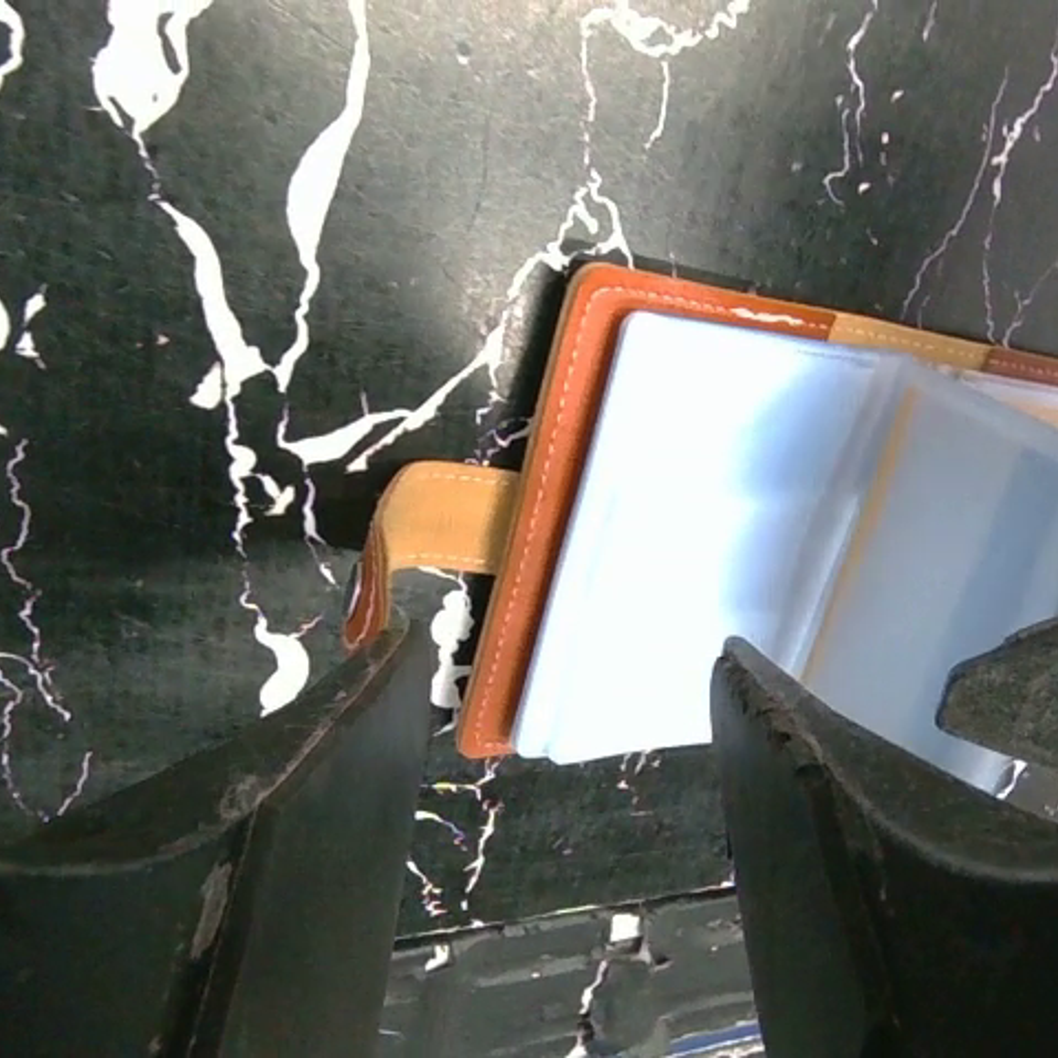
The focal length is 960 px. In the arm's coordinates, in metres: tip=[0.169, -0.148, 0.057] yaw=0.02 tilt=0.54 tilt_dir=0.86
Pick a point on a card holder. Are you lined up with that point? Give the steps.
Card holder: pixel (474, 519)
Where the gripper would land: (485, 536)
Gap right in the picture ≈ -0.002 m
Gap up in the picture ≈ 0.004 m
Picture right, in the arm's axes = (cos(yaw), sin(yaw)) = (cos(0.02), sin(0.02)) = (1.000, 0.020)
Picture up, in the arm's axes = (-sin(yaw), cos(yaw)) = (-0.020, 1.000)
Move = gap right × picture right + gap up × picture up = -0.002 × (1.000, 0.020) + 0.004 × (-0.020, 1.000) = (-0.002, 0.004) m
Target = tip + move = (0.169, -0.148) + (-0.002, 0.004) = (0.167, -0.144) m
Distance to move = √((-0.002)² + 0.004²) = 0.004 m
Lined up (within 0.02 m)? 0.004 < 0.02, so yes
